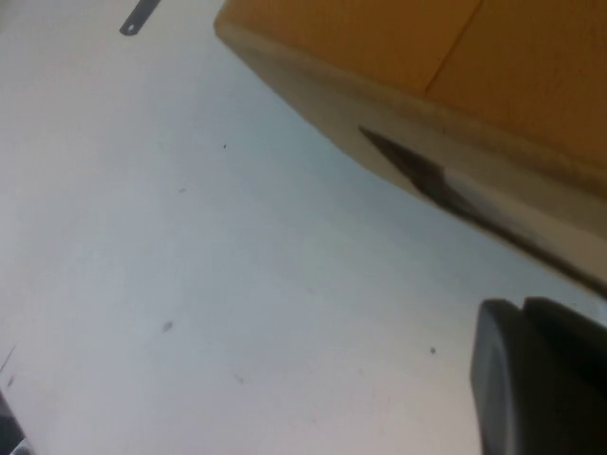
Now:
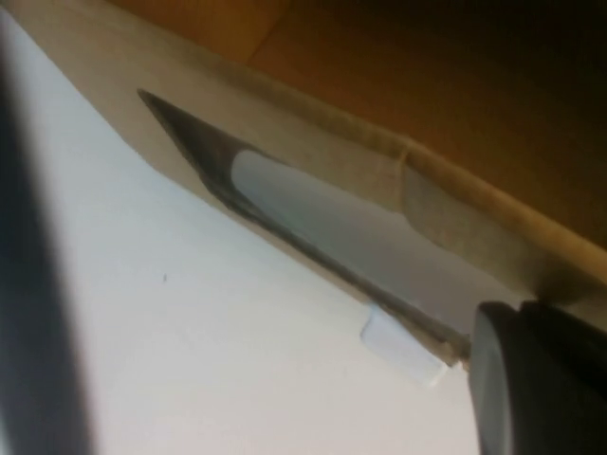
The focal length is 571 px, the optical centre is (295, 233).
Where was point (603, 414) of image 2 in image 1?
on the gripper
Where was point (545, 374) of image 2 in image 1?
on the gripper
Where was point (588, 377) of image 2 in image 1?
on the gripper
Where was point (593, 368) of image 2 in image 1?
on the gripper
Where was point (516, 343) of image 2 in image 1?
on the gripper
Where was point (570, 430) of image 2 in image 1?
on the gripper
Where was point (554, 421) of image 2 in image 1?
on the gripper
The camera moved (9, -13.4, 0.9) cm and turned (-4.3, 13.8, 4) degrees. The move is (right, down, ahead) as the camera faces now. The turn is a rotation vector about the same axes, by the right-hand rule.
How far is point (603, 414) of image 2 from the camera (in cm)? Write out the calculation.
Same point in image 1: it moves with the camera, so can't triangulate
Estimated depth ≈ 7.2 cm
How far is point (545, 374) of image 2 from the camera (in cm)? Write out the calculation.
Same point in image 1: it moves with the camera, so can't triangulate
Estimated depth ≈ 8.3 cm
